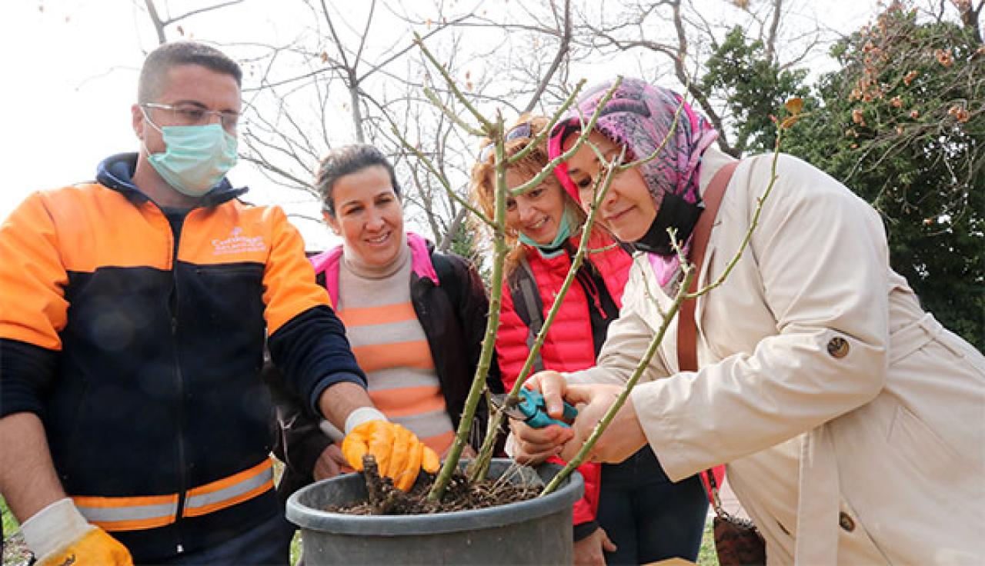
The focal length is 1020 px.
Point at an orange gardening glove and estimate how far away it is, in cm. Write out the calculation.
Pixel: (390, 451)
Endpoints: (345, 435), (437, 467)
Apparent span = sqrt((437 - 345)**2 + (467 - 435)**2) = 97 px
Real span ~ 12.0 cm
Depth = focal length * real span / apparent span = 1020 * 12.0 / 97 = 126.2 cm
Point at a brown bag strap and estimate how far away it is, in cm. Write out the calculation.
Pixel: (689, 303)
Endpoints: (716, 513), (722, 168)
Apparent span = sqrt((722 - 716)**2 + (513 - 168)**2) = 345 px
Real span ~ 48.0 cm
Depth = focal length * real span / apparent span = 1020 * 48.0 / 345 = 141.9 cm
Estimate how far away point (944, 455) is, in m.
1.223
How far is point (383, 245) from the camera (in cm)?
203.4
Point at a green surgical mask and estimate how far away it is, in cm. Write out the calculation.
Pixel: (194, 157)
Endpoints: (151, 165), (235, 150)
Apparent span = sqrt((235 - 151)**2 + (165 - 150)**2) = 85 px
Real span ~ 14.5 cm
Depth = focal length * real span / apparent span = 1020 * 14.5 / 85 = 174.0 cm
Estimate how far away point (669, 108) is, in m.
1.513
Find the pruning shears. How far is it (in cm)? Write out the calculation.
Pixel: (532, 408)
Endpoints: (489, 397), (573, 419)
Apparent span = sqrt((573 - 489)**2 + (419 - 397)**2) = 87 px
Real span ~ 10.6 cm
Depth = focal length * real span / apparent span = 1020 * 10.6 / 87 = 124.3 cm
